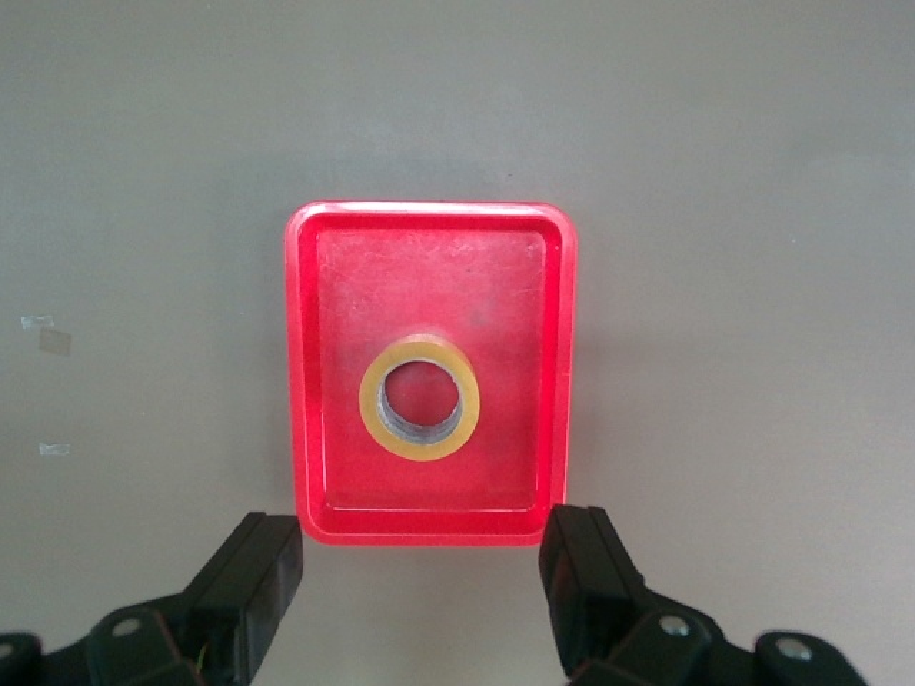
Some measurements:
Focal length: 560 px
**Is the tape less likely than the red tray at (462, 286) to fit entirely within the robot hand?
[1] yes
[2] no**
2

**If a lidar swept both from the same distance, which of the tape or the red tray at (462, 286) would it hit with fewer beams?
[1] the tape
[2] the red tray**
1

